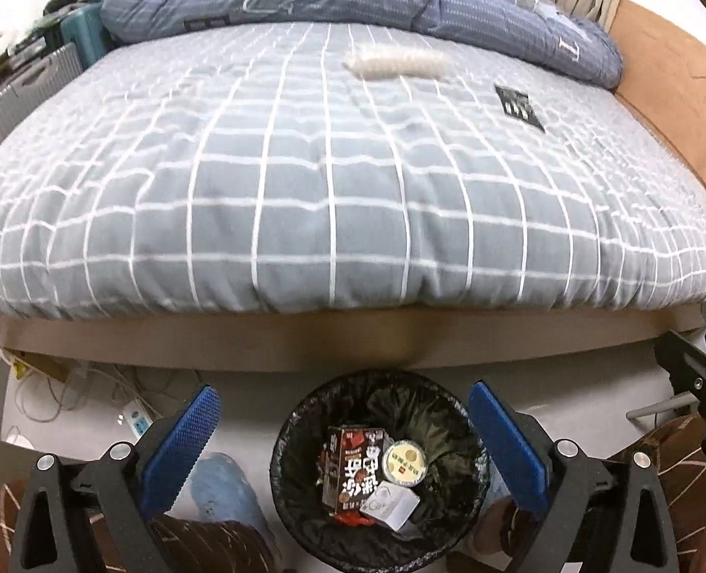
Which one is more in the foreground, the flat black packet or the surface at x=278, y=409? The flat black packet.
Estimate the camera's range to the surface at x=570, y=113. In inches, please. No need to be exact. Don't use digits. Sixteen inches.
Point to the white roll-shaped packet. x=395, y=64
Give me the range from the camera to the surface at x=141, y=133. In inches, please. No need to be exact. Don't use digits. Nine inches.
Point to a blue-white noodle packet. Not found.
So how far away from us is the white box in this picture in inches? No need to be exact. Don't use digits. Sixteen inches.
